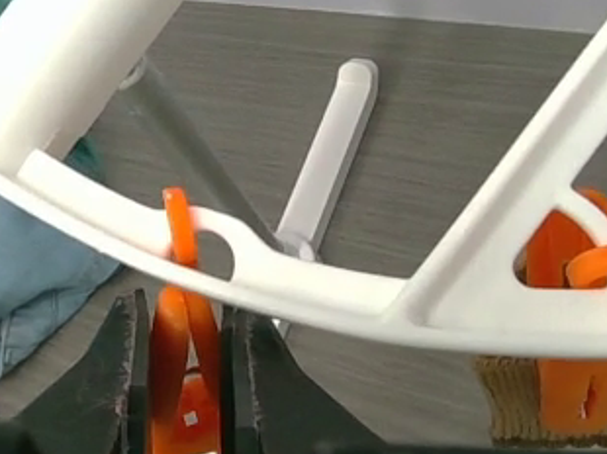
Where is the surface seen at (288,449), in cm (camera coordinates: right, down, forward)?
(-0.2, 2.2, 7.7)

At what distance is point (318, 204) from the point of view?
57.7 centimetres

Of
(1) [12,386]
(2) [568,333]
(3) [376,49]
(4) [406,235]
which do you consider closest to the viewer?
(2) [568,333]

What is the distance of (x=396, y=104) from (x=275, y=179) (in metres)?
0.112

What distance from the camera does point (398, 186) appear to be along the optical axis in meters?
0.583

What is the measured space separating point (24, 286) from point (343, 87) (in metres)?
0.298

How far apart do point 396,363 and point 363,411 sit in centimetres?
3.9

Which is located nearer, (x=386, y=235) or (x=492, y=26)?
(x=386, y=235)

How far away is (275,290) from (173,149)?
30.2 centimetres

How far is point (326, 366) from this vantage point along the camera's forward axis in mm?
534

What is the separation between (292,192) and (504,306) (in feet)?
1.592

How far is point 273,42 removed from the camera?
2.280 feet

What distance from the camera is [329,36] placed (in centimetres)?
67.6

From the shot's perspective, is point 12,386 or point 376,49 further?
point 376,49

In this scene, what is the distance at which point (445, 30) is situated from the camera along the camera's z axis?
25.13 inches

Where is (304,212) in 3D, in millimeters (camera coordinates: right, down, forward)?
(-1, -11, 574)

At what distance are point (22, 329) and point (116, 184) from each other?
0.502 ft

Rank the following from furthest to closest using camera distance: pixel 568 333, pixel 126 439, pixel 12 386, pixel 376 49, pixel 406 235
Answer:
1. pixel 376 49
2. pixel 12 386
3. pixel 406 235
4. pixel 568 333
5. pixel 126 439

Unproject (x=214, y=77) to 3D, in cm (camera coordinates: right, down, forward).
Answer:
(-8.3, -13.7, 69.8)

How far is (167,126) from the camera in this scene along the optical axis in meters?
0.387

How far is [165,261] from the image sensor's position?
116 millimetres

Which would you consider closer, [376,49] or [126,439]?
[126,439]

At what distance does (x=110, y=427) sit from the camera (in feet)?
0.269
